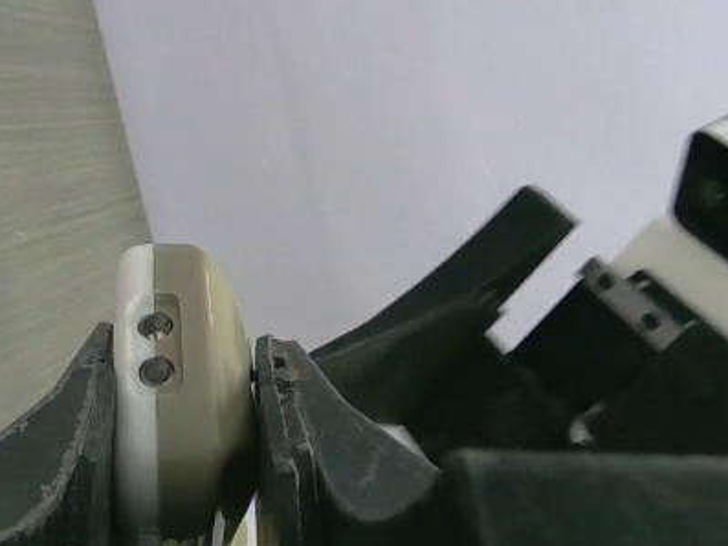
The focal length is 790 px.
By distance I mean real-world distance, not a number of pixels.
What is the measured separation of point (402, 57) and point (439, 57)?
0.036m

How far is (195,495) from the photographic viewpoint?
0.348ft

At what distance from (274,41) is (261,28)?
0.019 m

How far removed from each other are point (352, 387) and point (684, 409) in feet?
0.320

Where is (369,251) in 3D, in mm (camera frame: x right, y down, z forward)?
(2, -22, 849)

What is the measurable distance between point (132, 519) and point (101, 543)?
0.016 metres

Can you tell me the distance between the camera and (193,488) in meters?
0.106

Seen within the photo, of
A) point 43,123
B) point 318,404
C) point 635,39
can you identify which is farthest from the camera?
point 635,39

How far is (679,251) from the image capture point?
0.920 ft

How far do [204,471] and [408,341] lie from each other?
0.165 m

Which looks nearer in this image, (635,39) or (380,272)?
(635,39)

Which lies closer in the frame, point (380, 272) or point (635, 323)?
point (635, 323)

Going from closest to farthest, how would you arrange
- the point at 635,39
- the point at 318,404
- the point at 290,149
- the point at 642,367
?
the point at 318,404, the point at 642,367, the point at 635,39, the point at 290,149

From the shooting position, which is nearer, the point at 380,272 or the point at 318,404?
the point at 318,404

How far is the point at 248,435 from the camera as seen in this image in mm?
116

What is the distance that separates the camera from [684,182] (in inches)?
10.67

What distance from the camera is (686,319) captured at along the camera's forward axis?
0.273 metres

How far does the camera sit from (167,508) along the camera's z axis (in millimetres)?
105

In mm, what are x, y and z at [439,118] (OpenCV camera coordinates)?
(71, -155, 815)

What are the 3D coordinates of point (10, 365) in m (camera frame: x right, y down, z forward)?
(-0.258, 0.069, 0.547)

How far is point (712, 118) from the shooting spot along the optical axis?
0.788 m

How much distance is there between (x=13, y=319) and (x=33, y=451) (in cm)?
52.7

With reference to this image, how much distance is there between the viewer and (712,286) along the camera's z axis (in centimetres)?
27.3
